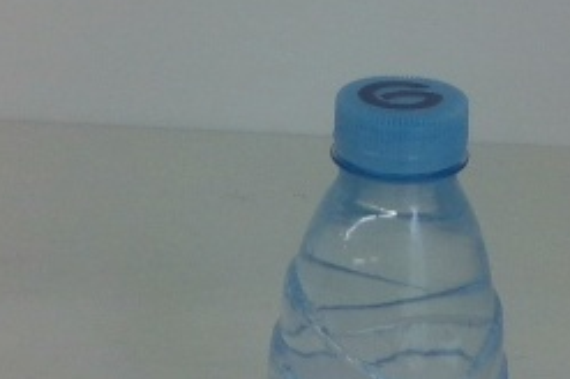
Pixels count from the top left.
### Quick check: width of the blue cap @ [402, 114] in cm? Tell me briefly.
Best guess: 2.9 centimeters.

